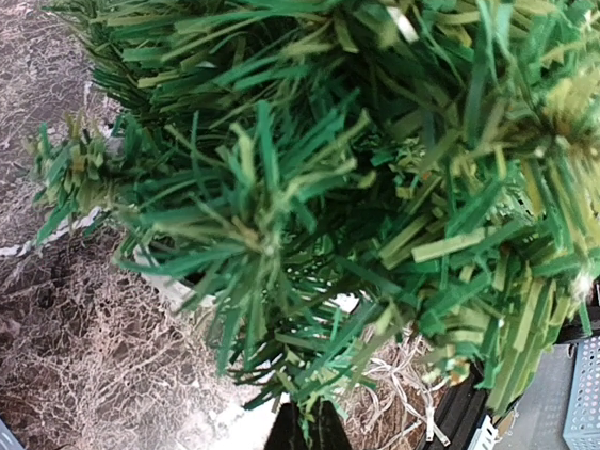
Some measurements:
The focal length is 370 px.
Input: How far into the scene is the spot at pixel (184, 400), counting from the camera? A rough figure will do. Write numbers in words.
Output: Two hundred ten millimetres
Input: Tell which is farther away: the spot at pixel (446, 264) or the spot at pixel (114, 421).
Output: The spot at pixel (114, 421)
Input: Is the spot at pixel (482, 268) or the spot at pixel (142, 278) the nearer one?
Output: The spot at pixel (482, 268)
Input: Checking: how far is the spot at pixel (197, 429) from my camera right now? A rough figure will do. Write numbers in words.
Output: Two hundred seven millimetres
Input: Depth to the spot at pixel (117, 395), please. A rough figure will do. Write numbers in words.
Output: One hundred eighty-nine millimetres
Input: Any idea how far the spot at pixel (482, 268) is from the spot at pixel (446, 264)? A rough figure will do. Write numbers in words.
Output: Nine millimetres
